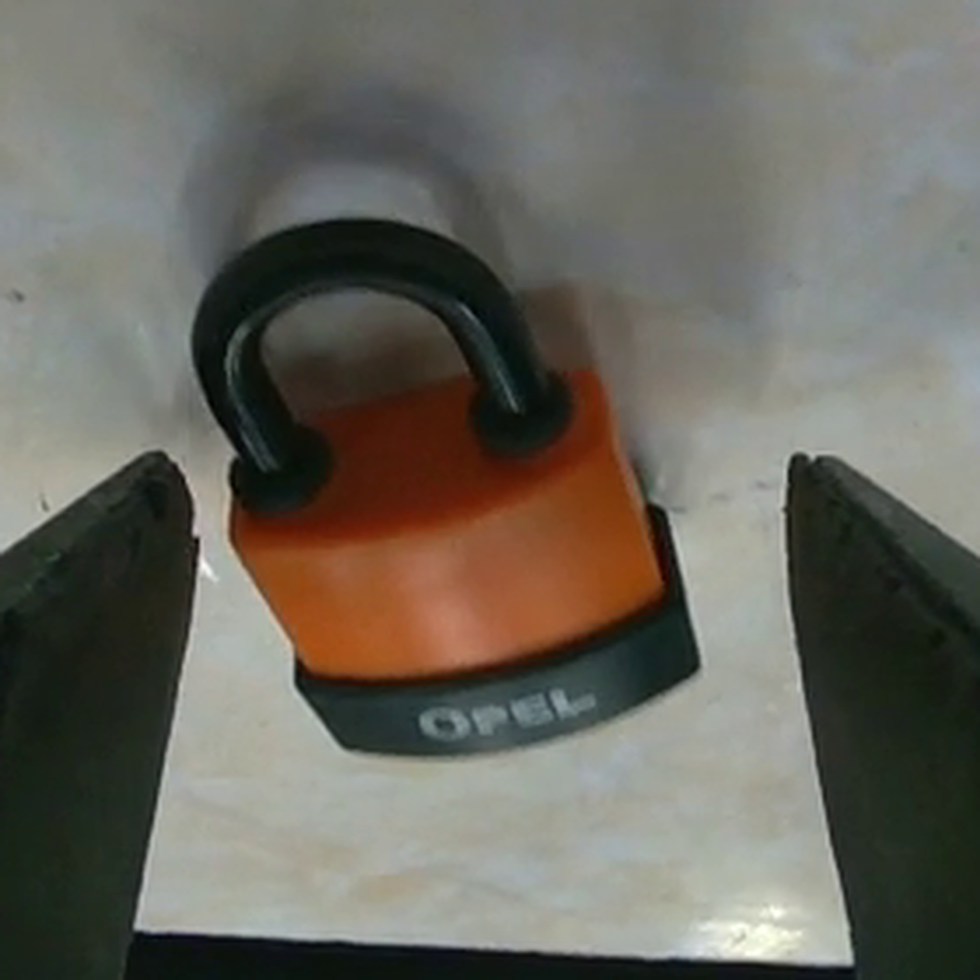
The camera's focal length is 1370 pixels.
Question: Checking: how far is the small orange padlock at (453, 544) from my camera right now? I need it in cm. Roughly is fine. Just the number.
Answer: 14

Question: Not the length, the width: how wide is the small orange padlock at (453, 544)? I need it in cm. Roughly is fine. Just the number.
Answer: 4

